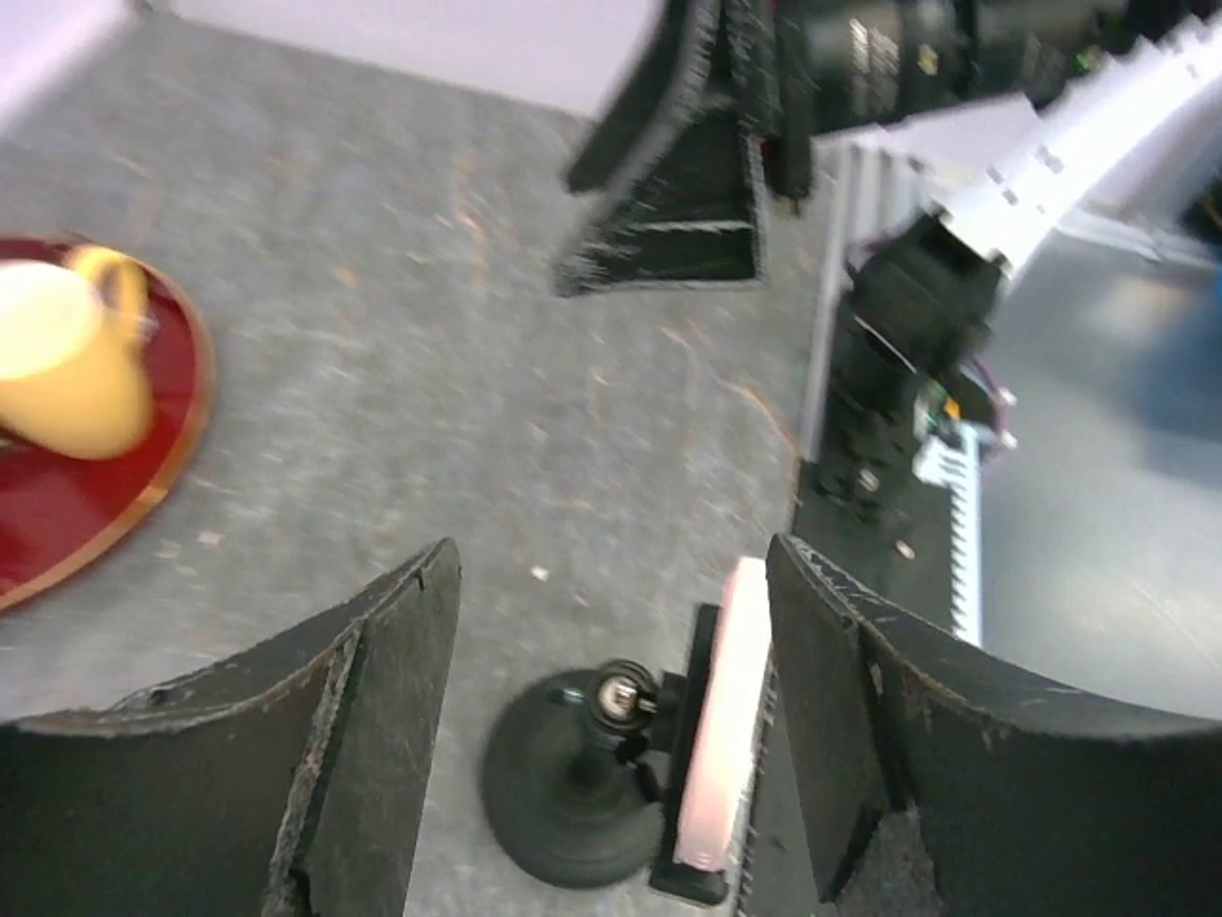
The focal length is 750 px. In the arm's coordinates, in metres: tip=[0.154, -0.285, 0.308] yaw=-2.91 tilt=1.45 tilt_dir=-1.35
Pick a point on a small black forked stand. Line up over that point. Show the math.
Small black forked stand: pixel (569, 791)
Spot straight below the gripper: (585, 724)
Gap right in the picture ~ -0.002 m
Gap up in the picture ~ 0.000 m
Picture right, in the arm's axes = (cos(yaw), sin(yaw)) = (cos(-2.91), sin(-2.91)) = (-0.973, -0.230)
Picture up, in the arm's axes = (-sin(yaw), cos(yaw)) = (0.230, -0.973)
Move = gap right * picture right + gap up * picture up = -0.002 * (-0.973, -0.230) + 0.000 * (0.230, -0.973) = (0.002, 0.000) m
Goal = tip + move = (0.154, -0.285) + (0.002, 0.000) = (0.156, -0.285) m
Length of the move = sqrt(0.002**2 + 0.000**2) = 0.002 m
Lined up to begin with (within 0.02 m)? 0.002 < 0.02, so yes
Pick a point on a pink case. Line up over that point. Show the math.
Pink case: pixel (722, 755)
Spot straight below the gripper: (585, 724)
Gap right in the picture ~ 0.029 m
Gap up in the picture ~ -0.029 m
Picture right, in the arm's axes = (cos(yaw), sin(yaw)) = (cos(-2.91), sin(-2.91)) = (-0.973, -0.230)
Picture up, in the arm's axes = (-sin(yaw), cos(yaw)) = (0.230, -0.973)
Move = gap right * picture right + gap up * picture up = 0.029 * (-0.973, -0.230) + (-0.029) * (0.230, -0.973) = (-0.035, 0.022) m
Goal = tip + move = (0.154, -0.285) + (-0.035, 0.022) = (0.119, -0.263) m
Length of the move = sqrt((-0.035)**2 + 0.022**2) = 0.041 m
Lined up to begin with (within 0.02 m)? 0.041 >= 0.02, so no
